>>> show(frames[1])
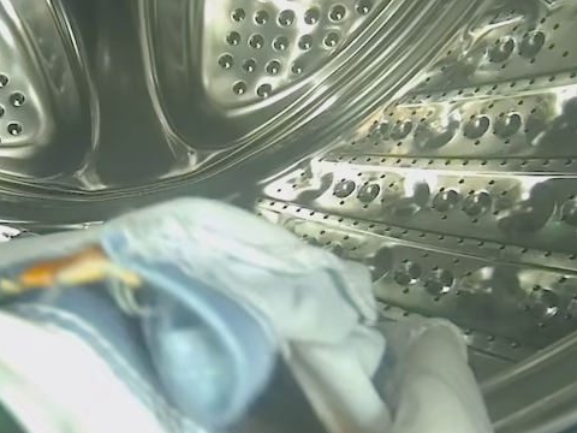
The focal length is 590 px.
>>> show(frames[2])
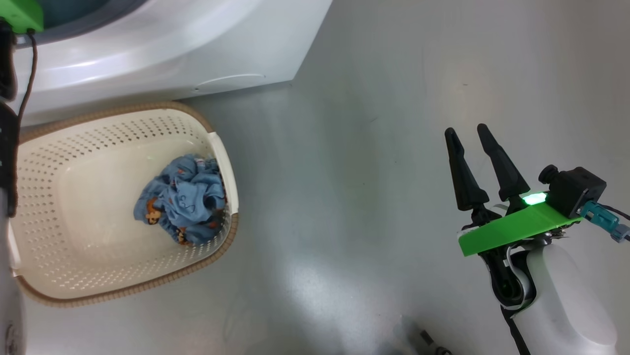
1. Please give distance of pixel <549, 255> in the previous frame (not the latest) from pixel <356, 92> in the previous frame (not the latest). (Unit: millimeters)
~153 mm
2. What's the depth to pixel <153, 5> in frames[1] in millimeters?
~303 mm
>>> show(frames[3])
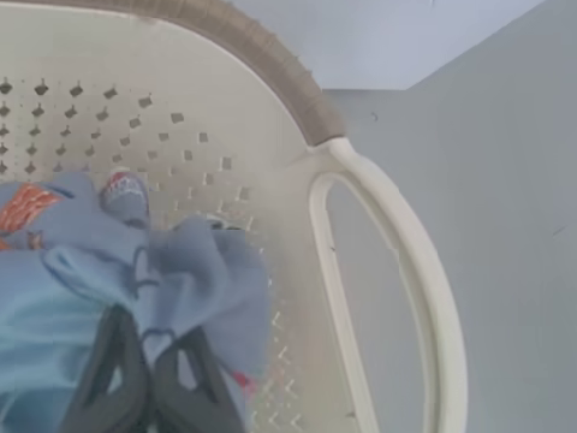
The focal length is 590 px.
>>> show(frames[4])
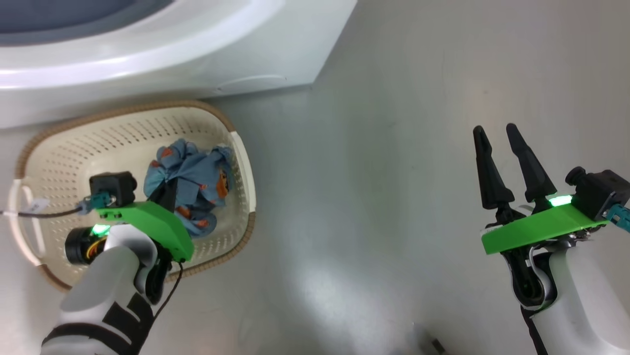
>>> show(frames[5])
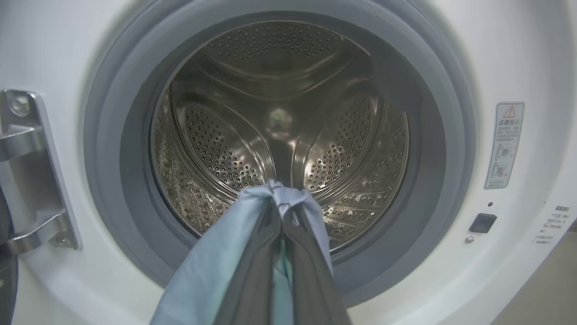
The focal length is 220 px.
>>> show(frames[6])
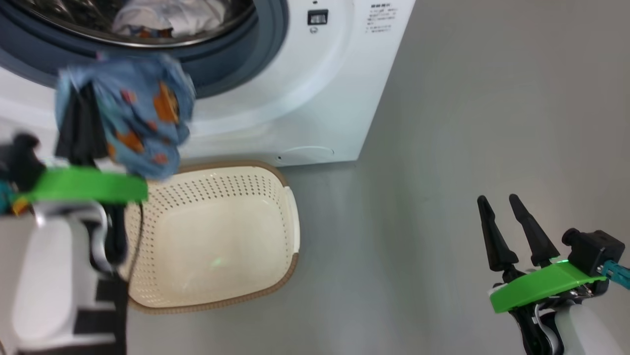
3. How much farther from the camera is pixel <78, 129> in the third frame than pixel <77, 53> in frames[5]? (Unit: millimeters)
65 mm
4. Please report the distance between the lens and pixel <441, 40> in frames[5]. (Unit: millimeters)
~157 mm
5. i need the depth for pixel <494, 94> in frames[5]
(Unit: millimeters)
~170 mm
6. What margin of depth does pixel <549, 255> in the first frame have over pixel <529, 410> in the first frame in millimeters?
~102 mm
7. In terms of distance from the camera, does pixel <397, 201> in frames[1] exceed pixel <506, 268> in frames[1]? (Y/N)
Y
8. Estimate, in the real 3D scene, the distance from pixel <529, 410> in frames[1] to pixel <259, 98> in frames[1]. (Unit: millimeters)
~254 mm
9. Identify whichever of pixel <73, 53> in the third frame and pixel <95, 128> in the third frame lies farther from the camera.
Pixel <95, 128> in the third frame
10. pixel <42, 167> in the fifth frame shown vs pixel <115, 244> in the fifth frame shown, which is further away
Pixel <115, 244> in the fifth frame shown
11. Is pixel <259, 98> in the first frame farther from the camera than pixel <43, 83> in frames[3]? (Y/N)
Y
